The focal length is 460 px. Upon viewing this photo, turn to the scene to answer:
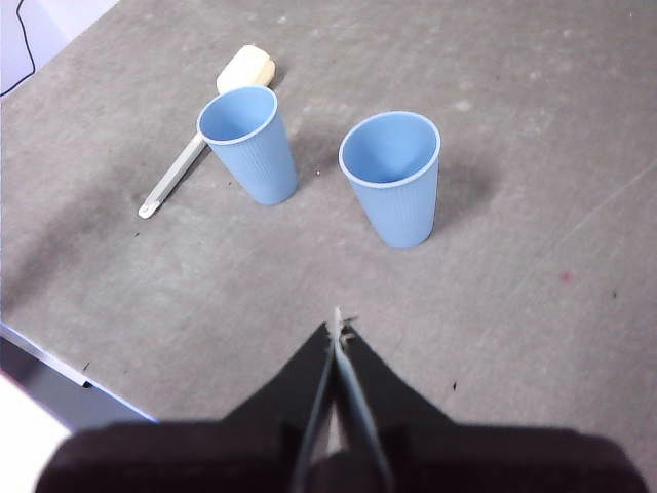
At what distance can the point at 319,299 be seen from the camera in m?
0.437

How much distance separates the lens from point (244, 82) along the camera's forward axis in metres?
0.602

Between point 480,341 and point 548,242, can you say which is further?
point 548,242

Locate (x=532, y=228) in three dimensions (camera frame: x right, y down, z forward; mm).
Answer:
(178, -15, 422)

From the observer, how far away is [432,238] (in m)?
0.443

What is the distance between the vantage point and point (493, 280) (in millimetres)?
403

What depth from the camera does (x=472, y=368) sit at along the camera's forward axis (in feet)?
1.204

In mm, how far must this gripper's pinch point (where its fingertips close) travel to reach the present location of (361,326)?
281

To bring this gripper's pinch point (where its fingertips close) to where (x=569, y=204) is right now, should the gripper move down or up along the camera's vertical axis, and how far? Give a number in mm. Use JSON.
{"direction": "up", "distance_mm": 62}

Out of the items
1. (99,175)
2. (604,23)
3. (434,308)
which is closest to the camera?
(434,308)

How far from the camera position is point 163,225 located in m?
0.544

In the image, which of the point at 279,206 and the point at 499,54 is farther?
the point at 499,54

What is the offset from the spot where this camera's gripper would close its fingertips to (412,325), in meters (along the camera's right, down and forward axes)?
(0.065, 0.043, 0.265)

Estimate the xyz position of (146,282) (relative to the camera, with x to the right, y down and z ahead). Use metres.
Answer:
(-0.205, 0.041, 0.500)

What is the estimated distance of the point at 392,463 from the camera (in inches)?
2.67

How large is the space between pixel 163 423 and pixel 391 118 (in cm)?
36.8

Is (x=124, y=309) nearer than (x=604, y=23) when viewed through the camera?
Yes

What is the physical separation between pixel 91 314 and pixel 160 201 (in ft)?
0.498

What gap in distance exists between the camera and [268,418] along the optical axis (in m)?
0.080

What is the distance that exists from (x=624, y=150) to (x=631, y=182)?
4.0cm

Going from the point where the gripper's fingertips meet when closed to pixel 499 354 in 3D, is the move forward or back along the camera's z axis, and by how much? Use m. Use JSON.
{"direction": "forward", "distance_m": 0.234}

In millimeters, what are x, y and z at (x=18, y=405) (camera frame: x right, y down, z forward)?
(-315, 159, 459)

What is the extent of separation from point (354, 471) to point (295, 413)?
0.025 metres

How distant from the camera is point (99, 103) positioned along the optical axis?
2.402 ft

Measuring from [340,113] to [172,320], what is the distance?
0.314 m

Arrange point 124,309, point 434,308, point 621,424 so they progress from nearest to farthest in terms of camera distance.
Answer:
point 621,424 < point 434,308 < point 124,309

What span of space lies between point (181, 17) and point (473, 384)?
2.598 feet
